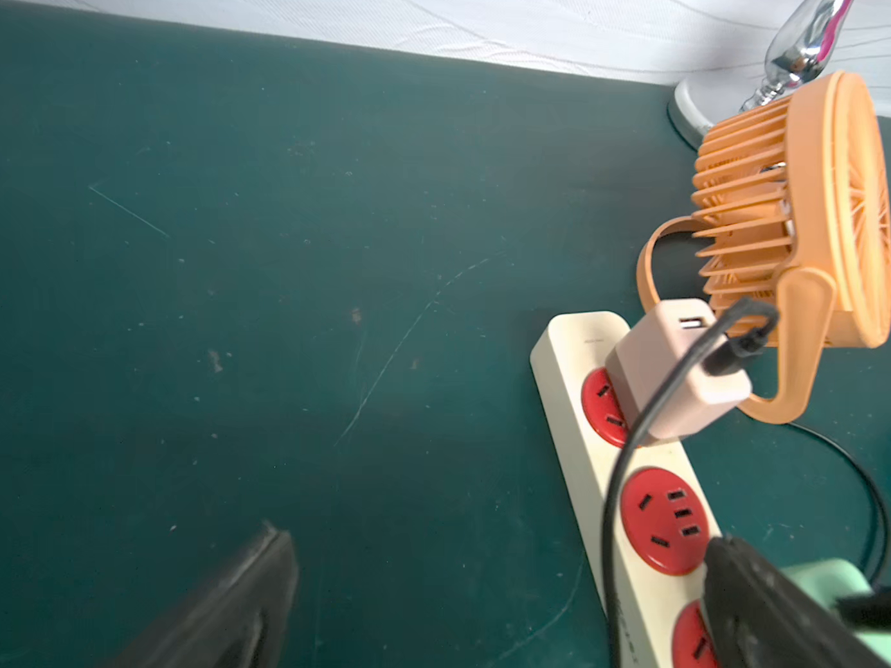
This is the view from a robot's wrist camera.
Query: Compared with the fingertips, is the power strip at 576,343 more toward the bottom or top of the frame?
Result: Top.
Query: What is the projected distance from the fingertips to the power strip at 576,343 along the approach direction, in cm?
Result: 11.4 centimeters.
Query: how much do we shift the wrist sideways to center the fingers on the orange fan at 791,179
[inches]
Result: Right: 4.8 inches.
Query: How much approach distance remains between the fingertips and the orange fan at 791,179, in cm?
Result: 12.4 centimeters.
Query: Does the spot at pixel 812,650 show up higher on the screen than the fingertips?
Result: No.
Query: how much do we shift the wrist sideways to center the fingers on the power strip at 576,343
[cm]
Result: Right: 3.6 centimeters.
